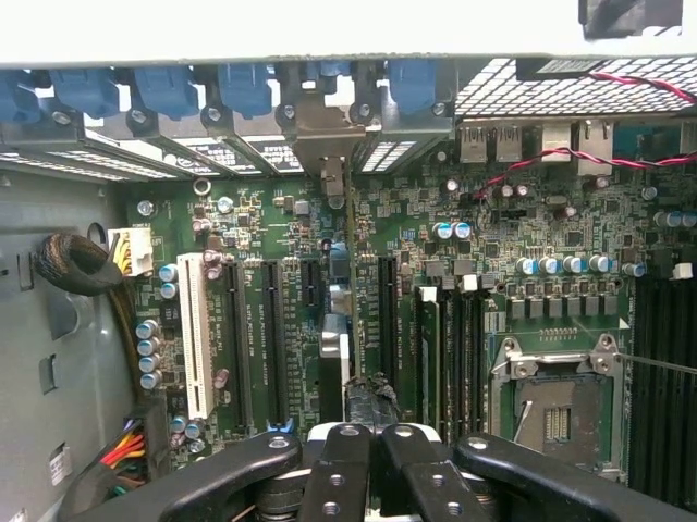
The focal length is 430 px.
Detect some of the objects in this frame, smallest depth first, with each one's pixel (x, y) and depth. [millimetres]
blue plastic latch: [170, 91], 102 mm
blue plastic latch: [94, 92], 103 mm
blue plastic latch: [413, 81], 104 mm
blue plastic latch: [245, 89], 104 mm
black cable bundle: [73, 263], 168 mm
white PCI slot: [194, 312], 219 mm
green circuit board: [442, 276], 222 mm
black memory slot: [271, 270], 226 mm
black memory slot: [387, 265], 227 mm
black memory slot: [310, 276], 228 mm
black memory slot: [240, 388], 233 mm
black memory slot: [459, 382], 236 mm
black memory slot: [478, 370], 236 mm
black memory slot: [663, 311], 236 mm
black memory slot: [676, 347], 240 mm
black memory slot: [640, 425], 244 mm

